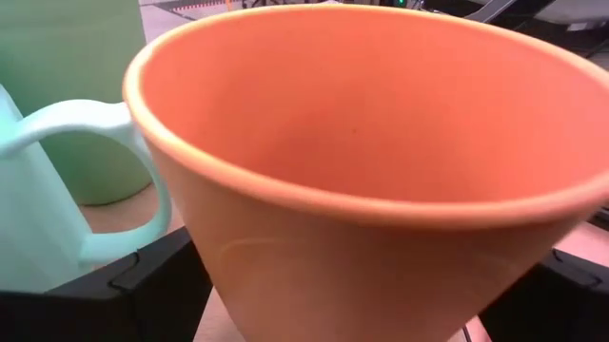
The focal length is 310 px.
the green cup at (72, 41) above/below tool axis (wrist cam) = up by 6 cm
Image vertical correction to aim the fingers at the orange cup at (377, 137) = up
left or right from the gripper to the light-blue mug at (51, 247) = left
the green cup at (72, 41) sideways correction = left by 10 cm
lateral correction for the orange cup at (377, 137) = right
